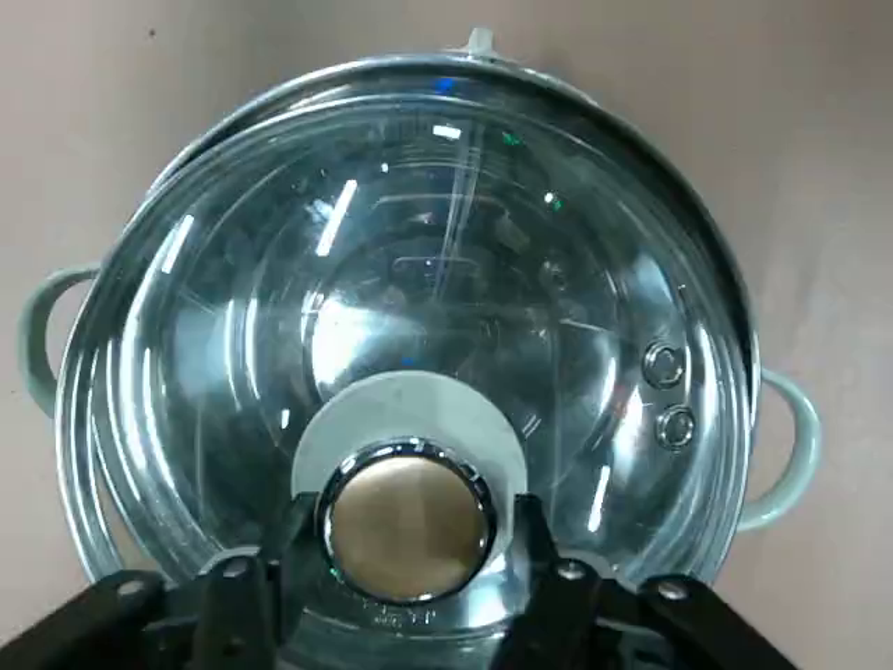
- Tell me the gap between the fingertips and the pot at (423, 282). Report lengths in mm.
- 95 mm.
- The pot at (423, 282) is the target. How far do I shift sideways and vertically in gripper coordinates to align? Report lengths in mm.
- Left: 3 mm; up: 66 mm.
